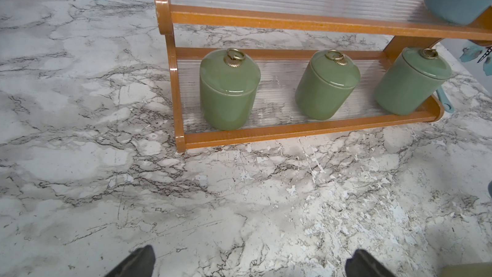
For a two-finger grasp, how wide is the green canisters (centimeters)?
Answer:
6.8
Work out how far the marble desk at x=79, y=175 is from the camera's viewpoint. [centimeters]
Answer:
24.5
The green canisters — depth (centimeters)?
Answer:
23.4
